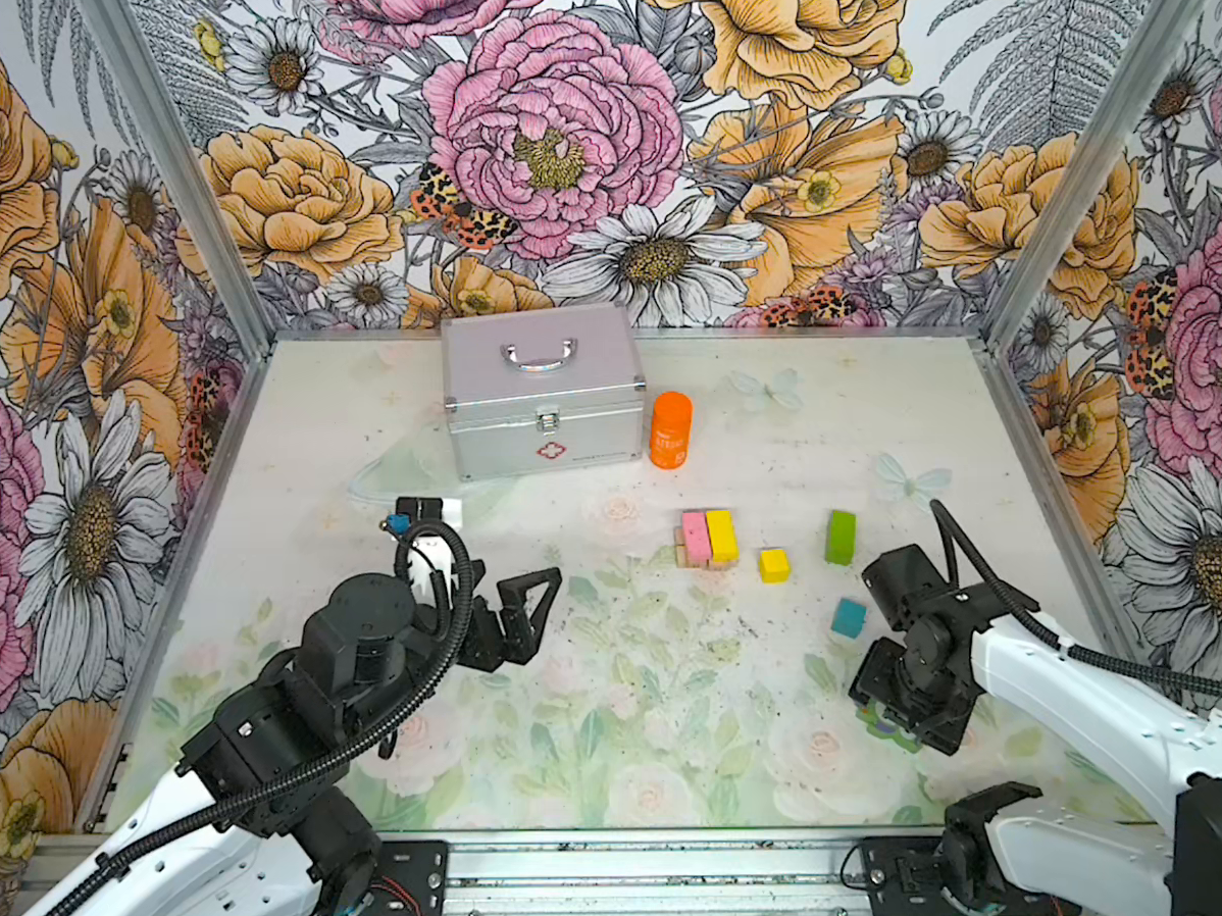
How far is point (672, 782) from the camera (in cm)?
81.9
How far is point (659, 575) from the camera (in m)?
0.970
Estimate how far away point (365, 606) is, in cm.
52.5
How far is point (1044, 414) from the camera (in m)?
1.171
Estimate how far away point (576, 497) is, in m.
1.050
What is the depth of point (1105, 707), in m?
0.504
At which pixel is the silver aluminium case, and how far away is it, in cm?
(539, 391), 98.0 cm
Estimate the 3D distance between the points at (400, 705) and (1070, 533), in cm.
92.3
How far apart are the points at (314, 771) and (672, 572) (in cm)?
57.2
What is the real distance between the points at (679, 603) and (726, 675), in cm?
10.1
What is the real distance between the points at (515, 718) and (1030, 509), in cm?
72.9
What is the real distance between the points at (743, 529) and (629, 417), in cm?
20.9
